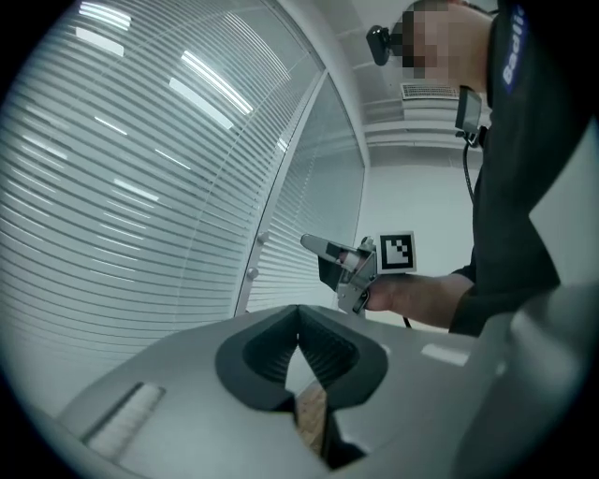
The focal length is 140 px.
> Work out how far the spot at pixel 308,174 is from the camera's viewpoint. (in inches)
21.6
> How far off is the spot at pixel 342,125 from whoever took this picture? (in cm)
78.3
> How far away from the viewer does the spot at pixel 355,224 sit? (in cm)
113.4
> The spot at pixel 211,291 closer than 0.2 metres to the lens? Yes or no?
No.
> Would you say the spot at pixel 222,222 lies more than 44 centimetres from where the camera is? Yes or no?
No.
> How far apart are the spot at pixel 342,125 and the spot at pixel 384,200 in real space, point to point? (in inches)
30.7
